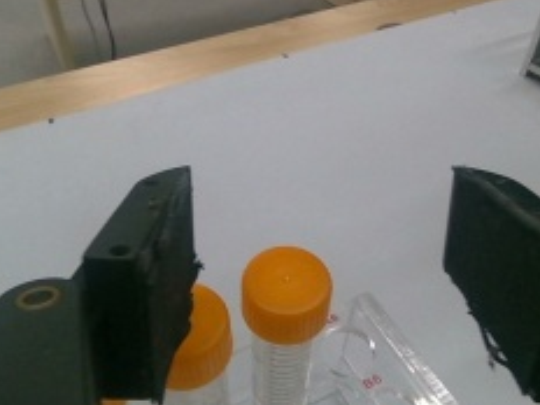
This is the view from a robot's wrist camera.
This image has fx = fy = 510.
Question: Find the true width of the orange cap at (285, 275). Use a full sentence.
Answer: The estimated width of the orange cap at (285, 275) is 1.9 cm.

